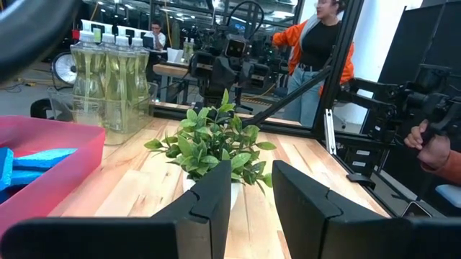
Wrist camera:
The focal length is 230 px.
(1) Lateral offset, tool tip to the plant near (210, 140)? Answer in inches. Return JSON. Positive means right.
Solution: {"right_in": -1.5}
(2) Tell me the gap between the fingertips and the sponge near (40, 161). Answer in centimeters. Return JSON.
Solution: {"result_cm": 39.4}
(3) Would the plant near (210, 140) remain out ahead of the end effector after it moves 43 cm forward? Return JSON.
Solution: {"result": false}
